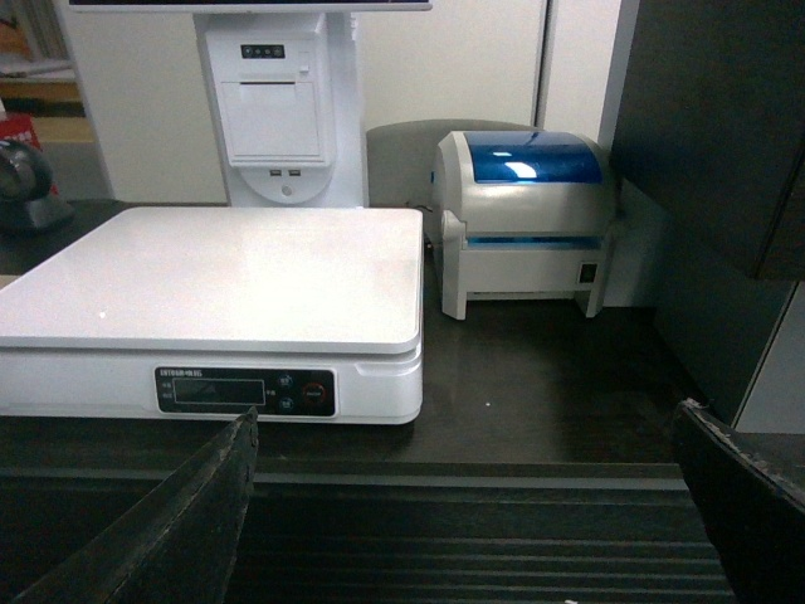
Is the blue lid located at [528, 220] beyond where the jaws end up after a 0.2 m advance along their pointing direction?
yep
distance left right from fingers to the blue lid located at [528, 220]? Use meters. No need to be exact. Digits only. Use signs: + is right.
+0.10
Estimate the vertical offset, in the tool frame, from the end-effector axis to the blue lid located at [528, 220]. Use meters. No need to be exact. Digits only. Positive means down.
+0.10
